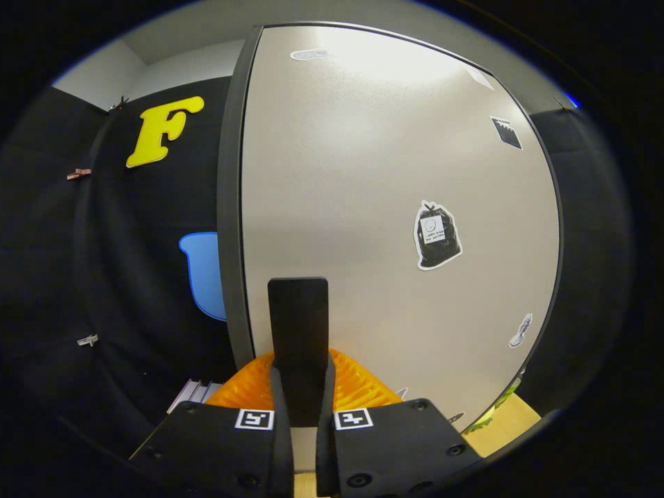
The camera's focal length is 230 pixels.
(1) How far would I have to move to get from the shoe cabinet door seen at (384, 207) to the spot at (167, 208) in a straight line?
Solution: That's roughly 84.4cm.
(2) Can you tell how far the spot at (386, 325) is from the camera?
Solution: Roughly 15.6cm.
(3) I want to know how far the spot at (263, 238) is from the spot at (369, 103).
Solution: Best guess: 14.9cm.
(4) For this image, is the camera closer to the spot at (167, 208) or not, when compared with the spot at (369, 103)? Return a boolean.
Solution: false
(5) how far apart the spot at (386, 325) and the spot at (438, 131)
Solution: My estimate is 18.9cm.
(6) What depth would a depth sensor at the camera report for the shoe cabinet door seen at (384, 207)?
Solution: Its depth is about 15.1cm.
